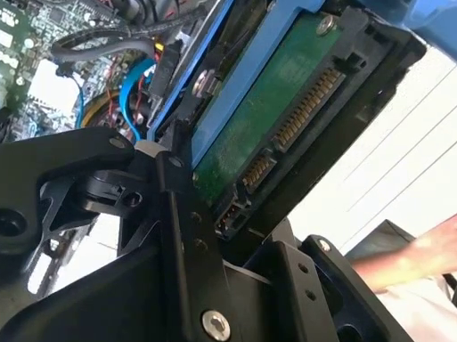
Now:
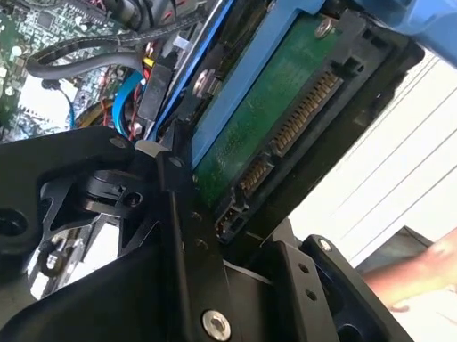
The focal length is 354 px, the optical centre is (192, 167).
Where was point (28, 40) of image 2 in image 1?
[39, 34]
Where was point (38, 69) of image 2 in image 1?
[62, 52]
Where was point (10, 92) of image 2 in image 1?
[20, 82]
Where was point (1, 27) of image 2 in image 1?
[15, 20]
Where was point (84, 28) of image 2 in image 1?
[92, 23]
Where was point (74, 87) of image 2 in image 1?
[81, 78]
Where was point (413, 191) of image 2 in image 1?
[395, 184]
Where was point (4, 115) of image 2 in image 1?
[14, 104]
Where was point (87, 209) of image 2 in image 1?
on the gripper
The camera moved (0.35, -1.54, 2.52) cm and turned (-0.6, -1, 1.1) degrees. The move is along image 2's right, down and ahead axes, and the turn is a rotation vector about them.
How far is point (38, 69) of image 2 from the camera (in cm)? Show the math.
In image 1: (62, 52)
Lens distortion: small
Without the rotation = (62, 52) rotated by (0.6, 1, -1.1) degrees = (66, 51)
Parallax in x = 66 - 38 = 28 px
Pixels from centre = 66 - 192 = -126 px
Depth = (focal length * move right - pixels from centre * move ahead) / parallax = (354 * 0.35 - (-126) * 2.52) / 28 = (123.9 - (-317.52)) / 28 = 441.42 / 28 = 15.8 cm
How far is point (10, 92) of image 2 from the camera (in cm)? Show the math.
In image 1: (20, 82)
Lens distortion: small
Without the rotation = (20, 82) rotated by (0.6, 1, -1.1) degrees = (26, 82)
Parallax in x = 26 - 10 = 16 px
Pixels from centre = 26 - 192 = -166 px
Depth = (focal length * move right - pixels from centre * move ahead) / parallax = (354 * 0.35 - (-166) * 2.52) / 16 = (123.9 - (-418.32)) / 16 = 542.22 / 16 = 33.9 cm
